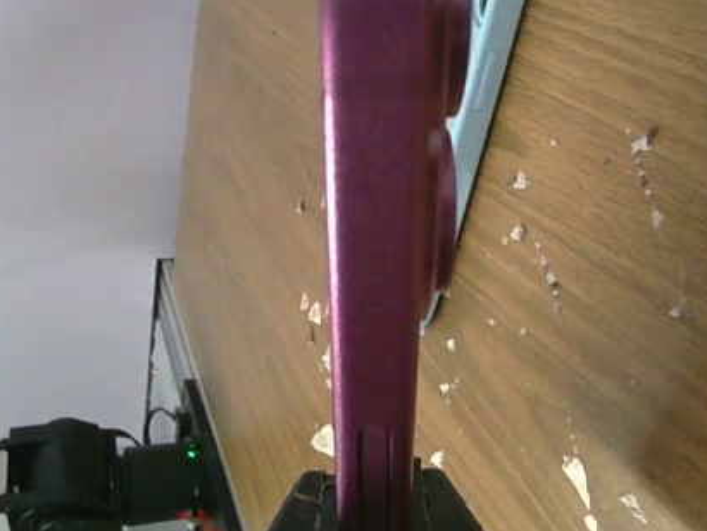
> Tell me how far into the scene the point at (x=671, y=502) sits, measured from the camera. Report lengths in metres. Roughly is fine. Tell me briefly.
About 0.15 m from the camera.
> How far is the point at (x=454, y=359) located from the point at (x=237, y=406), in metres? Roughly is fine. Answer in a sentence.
It comes to 0.29 m.
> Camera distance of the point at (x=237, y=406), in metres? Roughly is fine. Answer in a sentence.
It's about 0.49 m away.
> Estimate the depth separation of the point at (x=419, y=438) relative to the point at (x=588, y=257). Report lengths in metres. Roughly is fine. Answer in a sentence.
It's 0.08 m deeper.
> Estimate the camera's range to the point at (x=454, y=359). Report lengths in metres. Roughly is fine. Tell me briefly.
Approximately 0.23 m.
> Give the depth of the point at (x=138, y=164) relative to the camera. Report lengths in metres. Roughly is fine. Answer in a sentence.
I'd say 0.74 m.
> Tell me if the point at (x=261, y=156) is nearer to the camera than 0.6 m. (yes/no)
Yes
